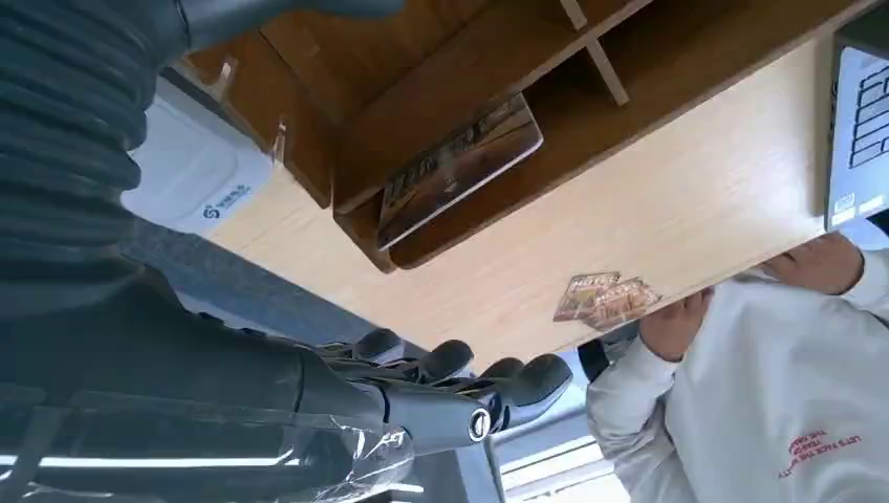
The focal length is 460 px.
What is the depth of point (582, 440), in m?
3.464
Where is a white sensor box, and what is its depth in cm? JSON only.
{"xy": [194, 172], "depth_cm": 24.7}
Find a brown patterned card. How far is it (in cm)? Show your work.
Pixel: (457, 168)
Edges: (379, 217), (534, 115)
Span in pixels = sqrt((534 - 379)^2 + (217 - 115)^2) = 186 px
Actual span: about 5.6 cm
Distance from the camera = focal length * actual span / span in pixels = 460 * 5.6 / 186 = 13.8 cm
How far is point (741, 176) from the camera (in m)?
0.377
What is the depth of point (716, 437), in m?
0.767
